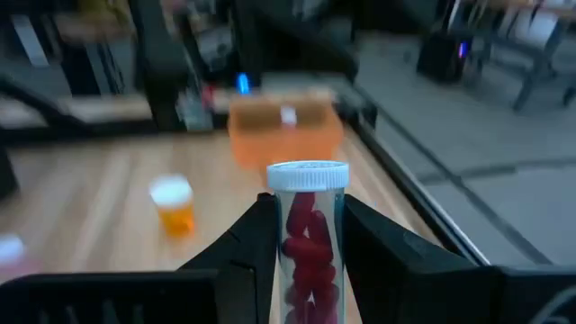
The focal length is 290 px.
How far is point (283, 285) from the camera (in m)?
0.10
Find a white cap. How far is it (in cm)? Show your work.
Position in the image: (299, 175)
Opposite edges: (267, 176), (348, 176)
Size in the image = 348 - 267 = 81 px
Real size ≈ 2.6 cm
Depth = focal length · real size / size in the image = 290 · 2.6 / 81 = 9.3 cm
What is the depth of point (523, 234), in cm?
146.6
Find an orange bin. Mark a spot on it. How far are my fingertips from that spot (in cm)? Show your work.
Where the fingertips would meet: pixel (314, 208), depth ≈ 10.9 cm
Orange bin: pixel (284, 129), depth ≈ 50.4 cm
Ahead = object depth - fingertip depth = 50.4 - 10.9 = 39.5 cm
Right of the fingertips ≈ -1.2 cm
Down from the fingertips ≈ -7.0 cm
Total distance = √(ahead² + right² + down²) = √(39.5² + (-1.2)² + (-7.0)²) = 40.1 cm
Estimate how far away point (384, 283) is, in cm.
6.8
